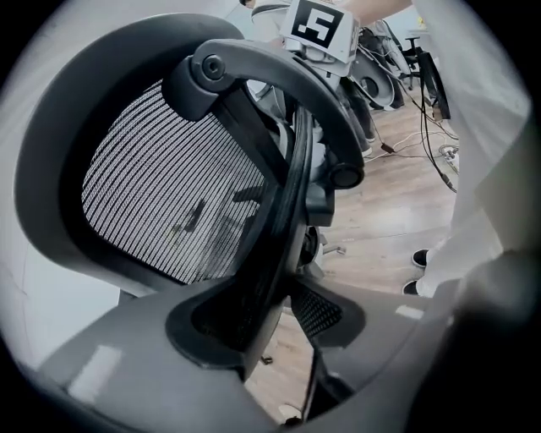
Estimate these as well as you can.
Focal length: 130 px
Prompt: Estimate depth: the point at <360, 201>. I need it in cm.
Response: Approximately 92.6 cm.

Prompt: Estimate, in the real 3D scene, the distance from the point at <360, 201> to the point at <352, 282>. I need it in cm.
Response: Approximately 64.0 cm.

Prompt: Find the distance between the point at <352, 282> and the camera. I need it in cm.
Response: Approximately 73.0 cm.

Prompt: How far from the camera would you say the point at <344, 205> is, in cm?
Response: Approximately 101.8 cm.

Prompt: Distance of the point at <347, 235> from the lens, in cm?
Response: Approximately 90.4 cm.

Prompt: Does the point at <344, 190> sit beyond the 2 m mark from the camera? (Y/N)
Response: N.

